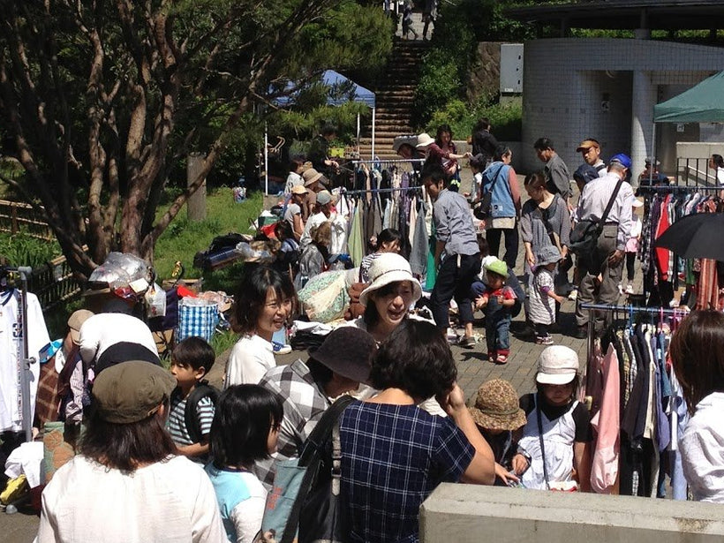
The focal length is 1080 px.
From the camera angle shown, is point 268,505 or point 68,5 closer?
point 268,505

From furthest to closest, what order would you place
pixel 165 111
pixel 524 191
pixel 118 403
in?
pixel 524 191 > pixel 165 111 > pixel 118 403

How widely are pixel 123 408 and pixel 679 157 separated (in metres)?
19.3

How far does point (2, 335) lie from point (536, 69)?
63.8 ft

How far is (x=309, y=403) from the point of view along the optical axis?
197 inches

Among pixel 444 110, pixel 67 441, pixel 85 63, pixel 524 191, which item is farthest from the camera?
pixel 444 110

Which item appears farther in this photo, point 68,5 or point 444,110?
point 444,110

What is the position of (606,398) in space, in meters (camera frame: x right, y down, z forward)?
(1.31, 0.68, 5.83)

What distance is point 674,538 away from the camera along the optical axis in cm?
324

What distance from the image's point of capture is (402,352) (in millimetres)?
4184

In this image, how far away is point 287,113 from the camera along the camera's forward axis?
473 inches

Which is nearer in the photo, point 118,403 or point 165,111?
point 118,403

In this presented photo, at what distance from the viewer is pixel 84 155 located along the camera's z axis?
74.9 ft

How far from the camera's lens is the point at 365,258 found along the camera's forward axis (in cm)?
1018

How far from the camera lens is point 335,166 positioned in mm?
16577

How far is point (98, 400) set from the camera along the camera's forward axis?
3.82 metres

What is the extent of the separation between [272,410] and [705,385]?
6.16 feet

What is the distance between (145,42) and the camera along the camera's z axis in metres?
12.5

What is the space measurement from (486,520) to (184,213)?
20360 millimetres

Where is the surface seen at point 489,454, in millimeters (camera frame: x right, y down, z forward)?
(491, 703, 4173)

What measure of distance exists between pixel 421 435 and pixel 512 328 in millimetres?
8231

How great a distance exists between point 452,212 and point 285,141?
13.1m

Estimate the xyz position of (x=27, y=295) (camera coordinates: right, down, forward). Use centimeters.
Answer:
(-236, 17, 764)
